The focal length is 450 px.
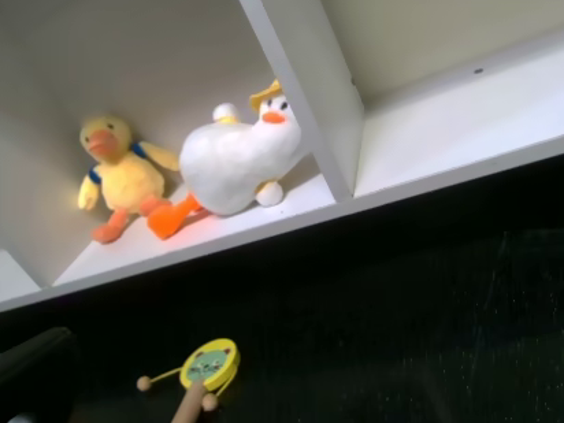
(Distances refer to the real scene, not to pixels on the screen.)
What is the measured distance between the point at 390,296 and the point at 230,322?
5.89 inches

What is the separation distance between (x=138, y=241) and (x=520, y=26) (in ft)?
1.36

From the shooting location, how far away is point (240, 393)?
0.33 metres

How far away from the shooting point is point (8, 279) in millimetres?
506

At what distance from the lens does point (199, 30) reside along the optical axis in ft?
1.44

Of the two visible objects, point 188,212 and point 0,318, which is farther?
point 0,318

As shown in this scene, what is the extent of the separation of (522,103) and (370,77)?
0.583ft

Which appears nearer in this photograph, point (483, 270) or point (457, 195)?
point (483, 270)

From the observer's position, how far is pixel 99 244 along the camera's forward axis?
1.567 ft

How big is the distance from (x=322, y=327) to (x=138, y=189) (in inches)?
9.72

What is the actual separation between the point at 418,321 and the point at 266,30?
0.711ft

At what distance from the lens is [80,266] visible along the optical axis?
450 millimetres

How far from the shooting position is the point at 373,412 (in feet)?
0.89

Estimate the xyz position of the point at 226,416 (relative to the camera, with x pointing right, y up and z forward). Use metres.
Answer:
(-0.039, -0.146, 0.321)

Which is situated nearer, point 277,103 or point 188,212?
point 277,103

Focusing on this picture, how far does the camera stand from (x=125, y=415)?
1.218 feet

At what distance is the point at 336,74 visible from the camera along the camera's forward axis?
0.39m

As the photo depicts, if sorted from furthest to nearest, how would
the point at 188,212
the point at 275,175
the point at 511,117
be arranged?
the point at 188,212 → the point at 275,175 → the point at 511,117

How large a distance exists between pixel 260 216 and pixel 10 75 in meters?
0.32

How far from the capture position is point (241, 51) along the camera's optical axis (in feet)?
1.45

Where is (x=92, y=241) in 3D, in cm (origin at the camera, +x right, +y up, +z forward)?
(-20.7, -3.3, 49.5)

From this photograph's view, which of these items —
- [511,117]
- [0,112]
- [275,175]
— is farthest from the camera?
[0,112]

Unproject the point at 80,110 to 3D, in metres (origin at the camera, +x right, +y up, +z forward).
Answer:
(-0.231, 0.116, 0.515)
